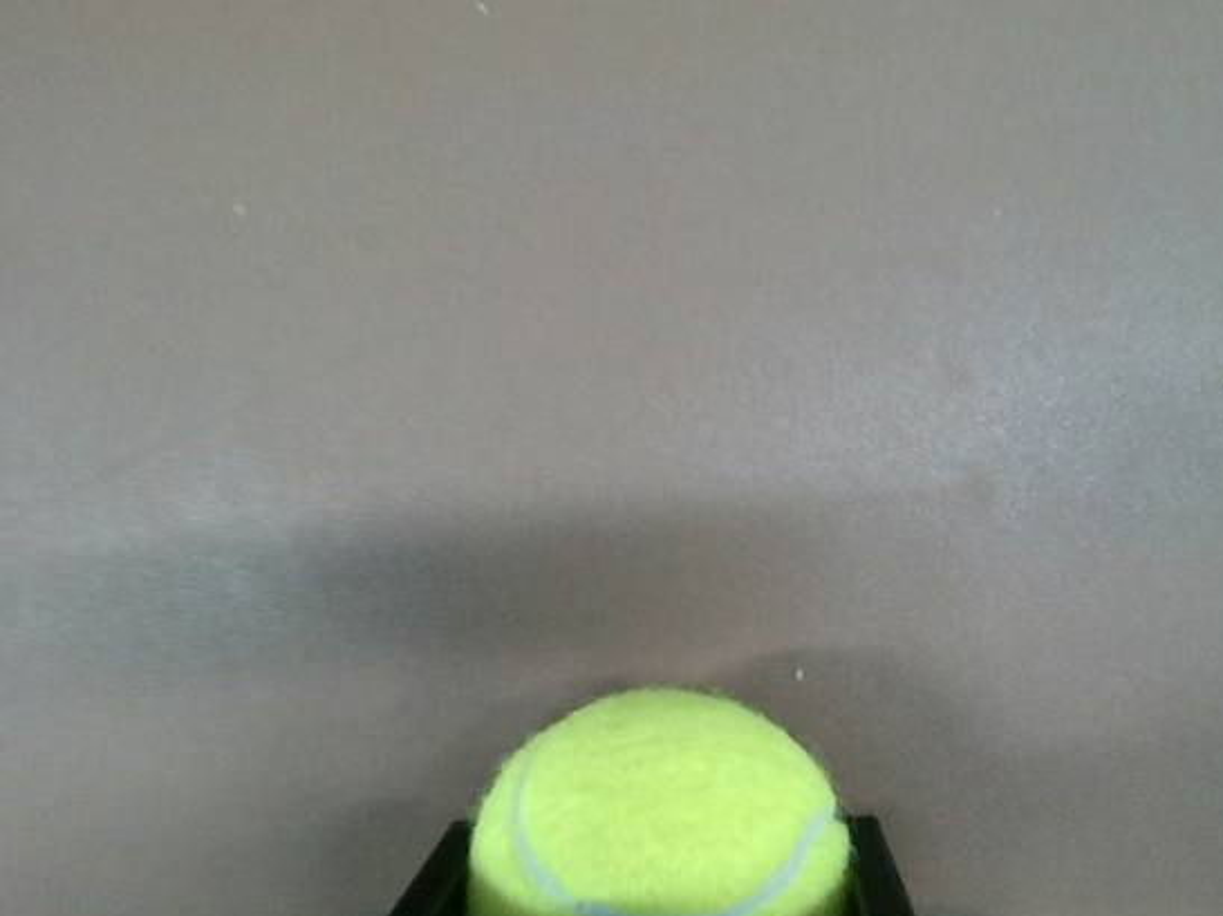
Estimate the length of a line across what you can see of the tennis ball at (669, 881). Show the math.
Real size: about 5.9 cm
Opposite edges: (471, 881), (845, 881)
Size in pixels = 845 - 471 = 374 px
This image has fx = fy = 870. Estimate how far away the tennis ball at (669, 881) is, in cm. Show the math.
Distance from the camera = focal length * real size / size in pixels = 870 * 5.9 / 374 = 13.7 cm
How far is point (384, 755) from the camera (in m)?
0.186
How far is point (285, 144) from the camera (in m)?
0.181
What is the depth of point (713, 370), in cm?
17.9
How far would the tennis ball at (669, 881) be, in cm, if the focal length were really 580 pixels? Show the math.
Distance from the camera = focal length * real size / size in pixels = 580 * 5.9 / 374 = 9.1 cm
